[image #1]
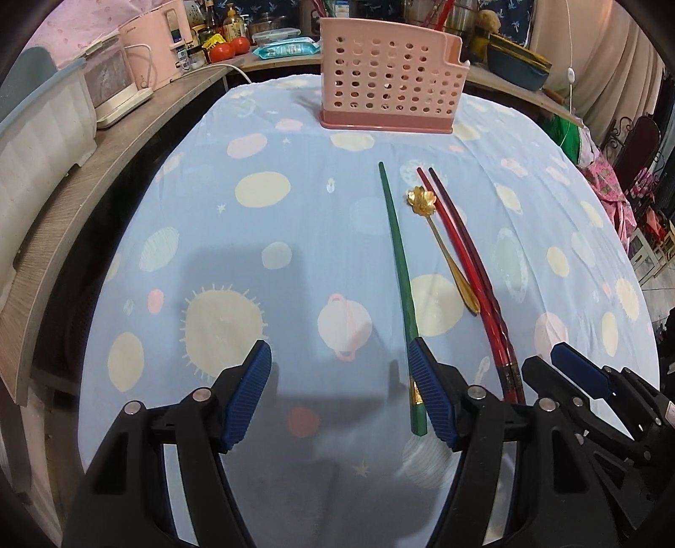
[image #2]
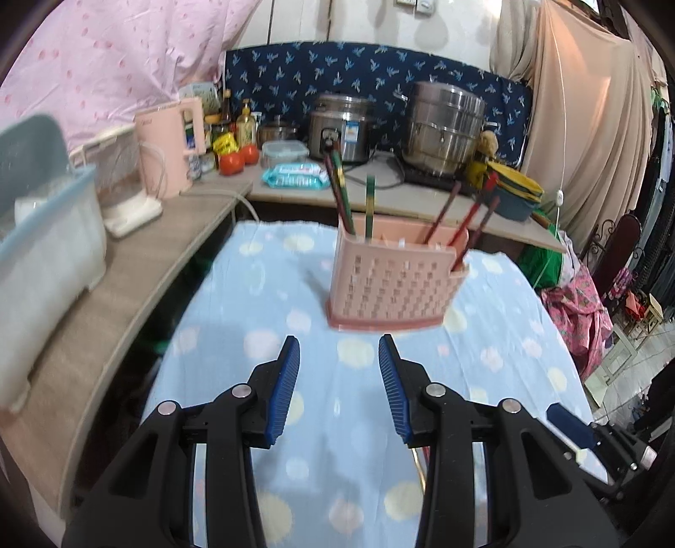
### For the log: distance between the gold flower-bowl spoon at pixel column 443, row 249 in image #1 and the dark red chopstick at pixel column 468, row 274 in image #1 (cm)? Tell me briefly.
The distance is about 2.9 cm.

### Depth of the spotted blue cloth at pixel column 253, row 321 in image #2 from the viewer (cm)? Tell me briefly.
The spotted blue cloth at pixel column 253, row 321 in image #2 sits about 34.6 cm away.

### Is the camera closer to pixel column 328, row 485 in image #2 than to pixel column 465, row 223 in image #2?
yes

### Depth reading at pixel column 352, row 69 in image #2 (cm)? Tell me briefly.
85.8 cm from the camera.

